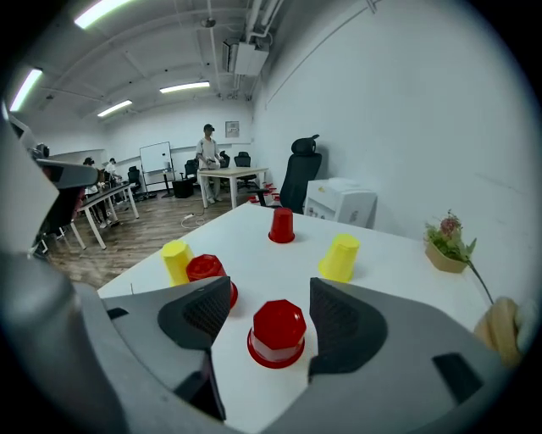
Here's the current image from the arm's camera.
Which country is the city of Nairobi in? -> Kenya
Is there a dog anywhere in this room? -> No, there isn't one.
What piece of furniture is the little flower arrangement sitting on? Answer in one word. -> Table
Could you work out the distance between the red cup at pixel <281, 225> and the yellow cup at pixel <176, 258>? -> The distance is about 23.1 cm.
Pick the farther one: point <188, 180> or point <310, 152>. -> Point <188, 180>.
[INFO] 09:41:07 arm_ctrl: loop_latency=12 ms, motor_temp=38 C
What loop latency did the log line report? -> The loop latency was 12 ms.
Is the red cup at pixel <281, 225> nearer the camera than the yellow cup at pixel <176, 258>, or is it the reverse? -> Looks like the yellow cup.
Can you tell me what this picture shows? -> A robot gripper is reaching toward red and yellow cups on a white table, with a small flower arrangement nearby and an office-like room with desks, chairs and people behind.
